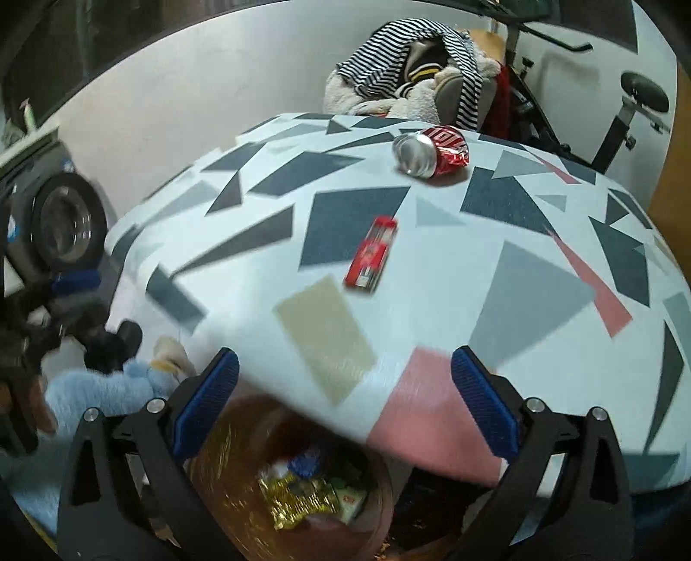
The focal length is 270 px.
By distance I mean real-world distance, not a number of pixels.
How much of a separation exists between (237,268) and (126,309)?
1.10m

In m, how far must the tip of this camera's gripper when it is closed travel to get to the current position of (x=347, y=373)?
0.03

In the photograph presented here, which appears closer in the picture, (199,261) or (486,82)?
(199,261)

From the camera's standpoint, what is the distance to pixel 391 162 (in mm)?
351

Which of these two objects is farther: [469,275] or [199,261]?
[199,261]

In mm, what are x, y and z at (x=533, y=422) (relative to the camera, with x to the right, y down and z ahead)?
(54, 42, 54)

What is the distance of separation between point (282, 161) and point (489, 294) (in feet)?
1.18

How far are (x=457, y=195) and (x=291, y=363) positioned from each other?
0.25m

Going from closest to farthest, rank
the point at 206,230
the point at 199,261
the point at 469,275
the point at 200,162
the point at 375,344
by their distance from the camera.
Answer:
the point at 375,344 → the point at 469,275 → the point at 199,261 → the point at 206,230 → the point at 200,162

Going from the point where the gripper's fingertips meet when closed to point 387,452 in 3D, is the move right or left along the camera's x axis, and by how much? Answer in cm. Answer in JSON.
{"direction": "right", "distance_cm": 2.3}

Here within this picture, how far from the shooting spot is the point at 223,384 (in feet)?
0.29

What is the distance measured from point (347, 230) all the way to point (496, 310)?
0.490 feet

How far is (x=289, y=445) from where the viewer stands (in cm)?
40.9

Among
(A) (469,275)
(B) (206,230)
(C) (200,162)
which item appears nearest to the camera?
(A) (469,275)

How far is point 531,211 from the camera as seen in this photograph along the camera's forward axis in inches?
9.77

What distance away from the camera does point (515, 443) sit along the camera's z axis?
2.08 inches

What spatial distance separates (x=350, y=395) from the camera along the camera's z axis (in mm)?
146

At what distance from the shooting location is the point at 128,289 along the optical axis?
0.96 m

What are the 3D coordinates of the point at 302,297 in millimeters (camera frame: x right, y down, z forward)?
(-32, 15, 197)

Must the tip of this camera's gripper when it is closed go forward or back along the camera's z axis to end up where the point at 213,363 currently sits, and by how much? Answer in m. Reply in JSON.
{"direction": "back", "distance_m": 0.040}

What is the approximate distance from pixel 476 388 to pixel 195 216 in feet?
1.17

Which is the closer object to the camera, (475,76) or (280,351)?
(280,351)

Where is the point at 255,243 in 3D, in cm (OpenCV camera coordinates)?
(-8.9, -3.3, 24.9)

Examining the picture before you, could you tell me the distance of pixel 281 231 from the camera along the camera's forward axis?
0.26 metres

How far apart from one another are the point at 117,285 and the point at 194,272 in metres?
1.29

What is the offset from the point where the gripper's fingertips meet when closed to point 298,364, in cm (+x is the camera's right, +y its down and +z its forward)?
(-3.1, 1.9, 3.3)

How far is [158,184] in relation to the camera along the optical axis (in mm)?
986
